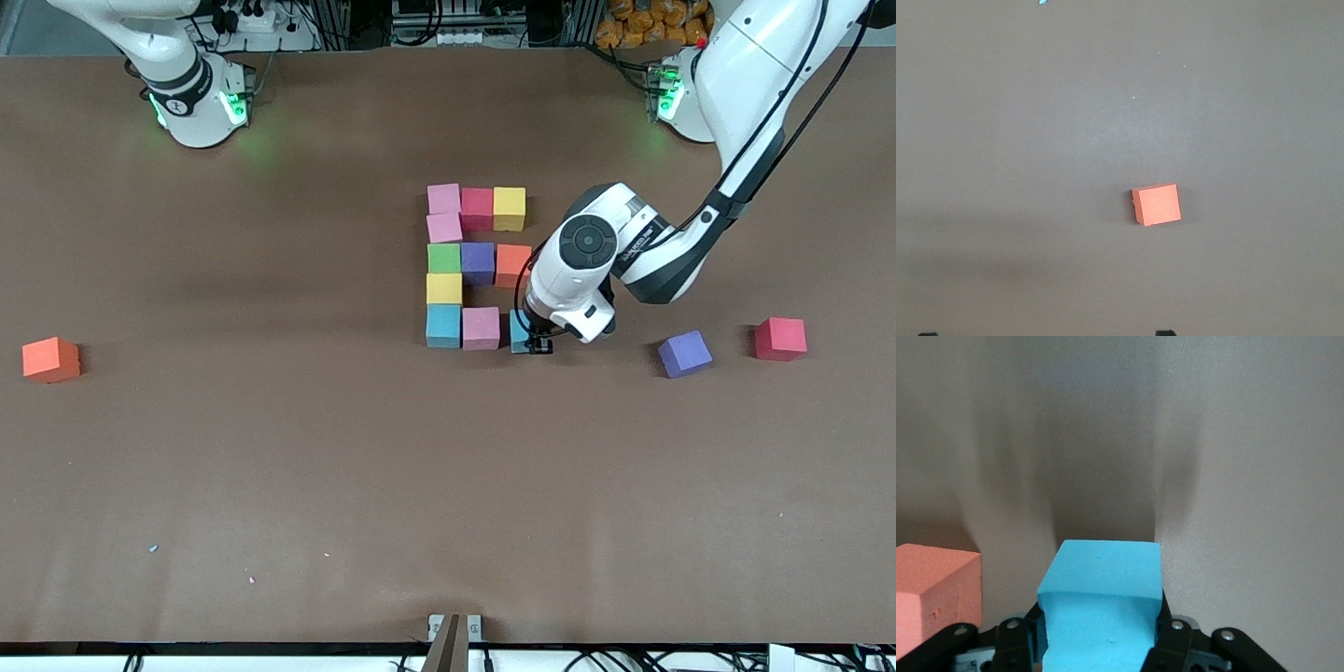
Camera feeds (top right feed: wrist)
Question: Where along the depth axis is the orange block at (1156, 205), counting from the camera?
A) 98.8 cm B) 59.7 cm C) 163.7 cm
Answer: B

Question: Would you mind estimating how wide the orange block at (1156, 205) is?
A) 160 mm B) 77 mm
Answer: B

